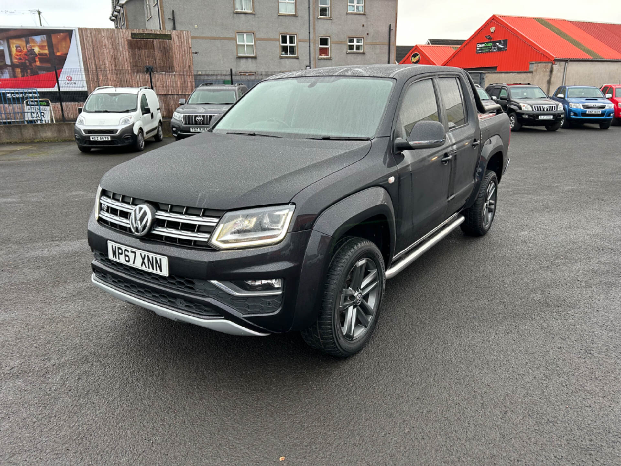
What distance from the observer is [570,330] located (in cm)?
346

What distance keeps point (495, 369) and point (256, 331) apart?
5.12 ft

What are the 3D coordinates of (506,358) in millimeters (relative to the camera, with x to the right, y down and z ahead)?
(1305, 836, 3107)

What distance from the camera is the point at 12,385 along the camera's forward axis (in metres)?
2.84

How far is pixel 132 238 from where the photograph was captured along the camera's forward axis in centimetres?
283

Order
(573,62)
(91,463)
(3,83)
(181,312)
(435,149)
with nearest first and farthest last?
(91,463) → (181,312) → (435,149) → (3,83) → (573,62)

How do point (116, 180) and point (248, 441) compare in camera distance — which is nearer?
point (248, 441)

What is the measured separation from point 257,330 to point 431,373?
3.80ft

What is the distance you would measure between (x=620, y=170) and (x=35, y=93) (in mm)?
19051

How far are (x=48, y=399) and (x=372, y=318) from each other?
207 cm

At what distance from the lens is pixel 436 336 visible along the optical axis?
11.1 feet

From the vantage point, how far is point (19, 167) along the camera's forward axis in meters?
11.2

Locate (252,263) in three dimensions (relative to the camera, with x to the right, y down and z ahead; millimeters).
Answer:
(-312, 162, 2498)

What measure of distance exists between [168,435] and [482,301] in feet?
8.90

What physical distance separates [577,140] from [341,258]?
1625cm

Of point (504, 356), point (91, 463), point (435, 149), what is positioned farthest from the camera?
point (435, 149)

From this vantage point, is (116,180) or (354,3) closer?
(116,180)

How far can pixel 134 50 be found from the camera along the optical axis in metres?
27.7

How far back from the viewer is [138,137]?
1320cm

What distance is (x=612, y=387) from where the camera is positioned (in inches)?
110

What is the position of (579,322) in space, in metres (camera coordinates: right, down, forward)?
(2.06, 0.69, 3.59)

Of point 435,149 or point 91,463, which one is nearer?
point 91,463

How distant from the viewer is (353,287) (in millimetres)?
3055
